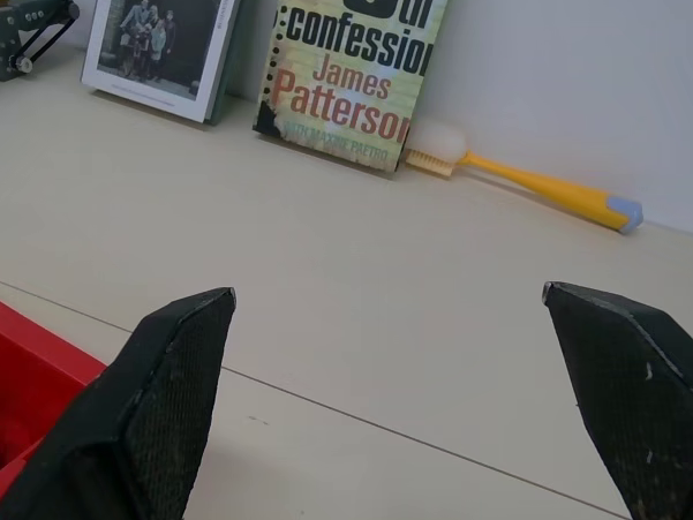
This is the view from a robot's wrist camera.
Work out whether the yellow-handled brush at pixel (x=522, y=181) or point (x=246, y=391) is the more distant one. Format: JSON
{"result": "yellow-handled brush at pixel (x=522, y=181)"}
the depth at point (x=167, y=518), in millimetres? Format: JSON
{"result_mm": 67}
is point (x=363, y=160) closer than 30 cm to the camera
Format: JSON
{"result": false}
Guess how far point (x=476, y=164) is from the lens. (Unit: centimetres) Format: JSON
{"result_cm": 55.4}
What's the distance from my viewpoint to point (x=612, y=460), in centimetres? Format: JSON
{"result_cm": 7.8}
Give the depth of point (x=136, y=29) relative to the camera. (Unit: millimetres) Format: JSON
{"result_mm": 501}
